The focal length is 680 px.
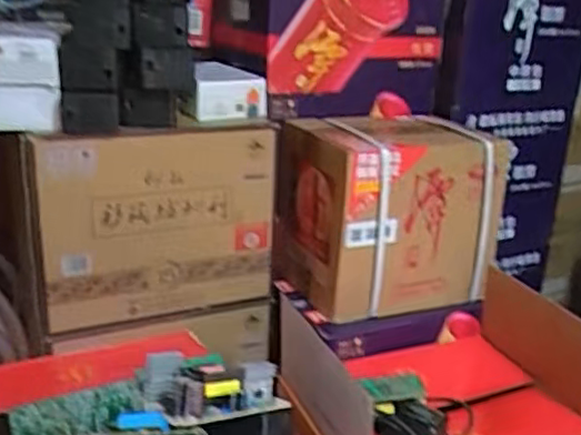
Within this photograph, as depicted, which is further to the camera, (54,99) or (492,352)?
(492,352)

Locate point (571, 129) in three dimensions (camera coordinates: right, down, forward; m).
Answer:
(0.603, -0.189, 1.429)

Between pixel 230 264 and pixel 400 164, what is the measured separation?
12.79 inches

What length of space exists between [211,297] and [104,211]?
0.794ft

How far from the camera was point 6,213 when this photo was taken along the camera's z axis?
115.7 cm

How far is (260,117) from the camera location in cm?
113.3

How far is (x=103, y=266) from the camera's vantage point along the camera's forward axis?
1.075 metres

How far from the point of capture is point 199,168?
41.27 inches

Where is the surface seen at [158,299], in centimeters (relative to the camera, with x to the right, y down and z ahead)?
(-21.4, 13.3, 110.5)

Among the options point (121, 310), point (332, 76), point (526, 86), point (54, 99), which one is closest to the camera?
point (54, 99)

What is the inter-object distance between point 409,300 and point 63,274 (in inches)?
21.57

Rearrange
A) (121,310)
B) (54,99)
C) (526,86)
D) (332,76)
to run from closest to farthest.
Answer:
1. (54,99)
2. (121,310)
3. (332,76)
4. (526,86)

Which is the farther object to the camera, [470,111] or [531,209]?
[531,209]

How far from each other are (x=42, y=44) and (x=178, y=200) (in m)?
0.294

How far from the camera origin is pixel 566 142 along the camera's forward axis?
142.4 centimetres

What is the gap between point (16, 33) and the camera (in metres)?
0.942

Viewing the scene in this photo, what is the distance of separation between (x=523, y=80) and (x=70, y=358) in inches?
38.01

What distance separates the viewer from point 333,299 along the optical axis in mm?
1082

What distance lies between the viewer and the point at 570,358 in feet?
3.070

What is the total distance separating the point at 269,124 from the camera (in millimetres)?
1091

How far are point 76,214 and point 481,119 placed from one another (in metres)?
0.761

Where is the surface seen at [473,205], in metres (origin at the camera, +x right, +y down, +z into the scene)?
(0.302, -0.019, 1.104)

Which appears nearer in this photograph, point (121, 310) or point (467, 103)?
point (121, 310)
